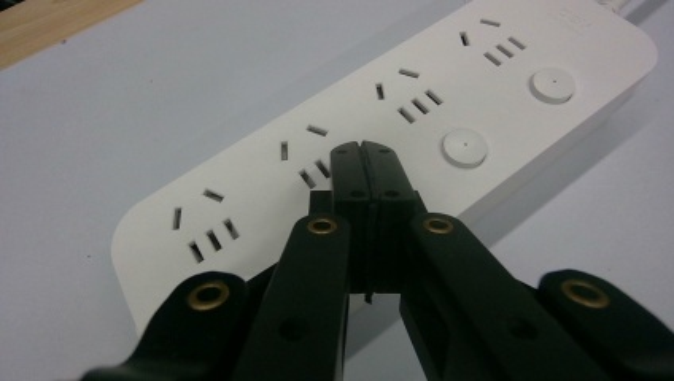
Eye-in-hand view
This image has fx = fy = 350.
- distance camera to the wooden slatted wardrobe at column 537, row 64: not in the image
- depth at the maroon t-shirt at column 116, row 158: no maroon t-shirt in view
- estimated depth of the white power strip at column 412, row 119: 12.2cm
